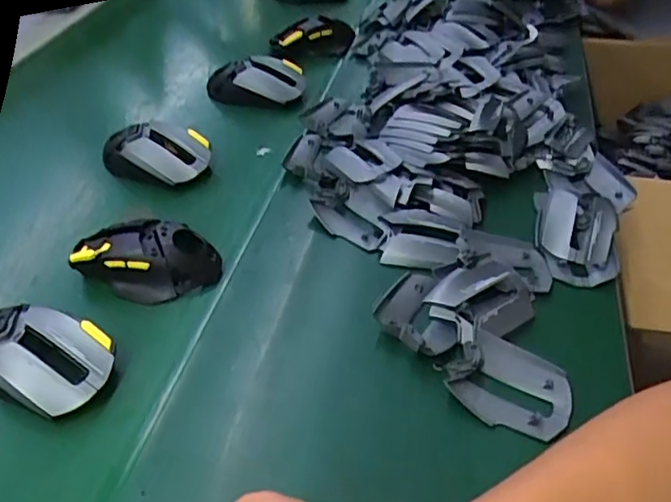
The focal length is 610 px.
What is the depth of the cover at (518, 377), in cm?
40.8
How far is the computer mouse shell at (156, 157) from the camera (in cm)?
59.8
